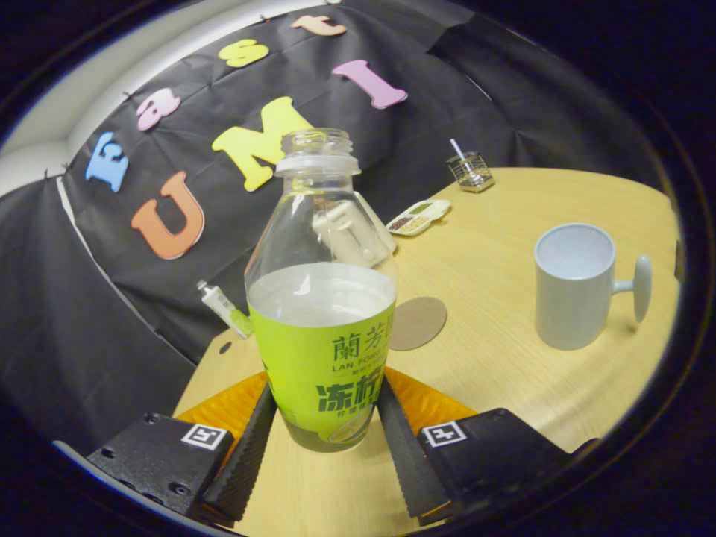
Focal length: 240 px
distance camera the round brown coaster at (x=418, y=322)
295 millimetres, roughly.
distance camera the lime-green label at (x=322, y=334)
74 millimetres, roughly.
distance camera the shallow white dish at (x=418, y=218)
602 millimetres, roughly.
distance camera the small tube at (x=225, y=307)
511 millimetres, roughly.
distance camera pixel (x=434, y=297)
325 millimetres, roughly.
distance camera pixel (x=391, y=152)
688 millimetres, roughly.
